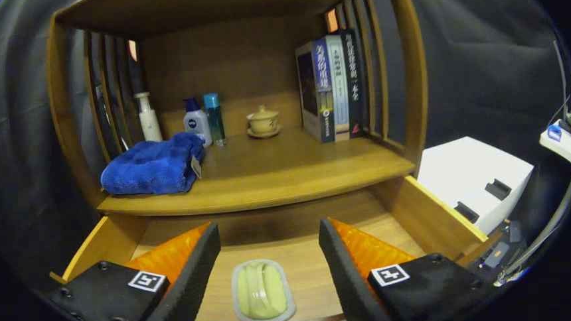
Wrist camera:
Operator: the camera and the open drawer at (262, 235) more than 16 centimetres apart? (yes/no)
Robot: yes
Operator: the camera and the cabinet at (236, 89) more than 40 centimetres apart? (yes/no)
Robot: yes
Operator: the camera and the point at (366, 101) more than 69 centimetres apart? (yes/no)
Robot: no
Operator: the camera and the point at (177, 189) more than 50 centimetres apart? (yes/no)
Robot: no
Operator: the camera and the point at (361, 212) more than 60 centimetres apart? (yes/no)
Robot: no
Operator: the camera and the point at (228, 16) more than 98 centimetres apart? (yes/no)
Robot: no
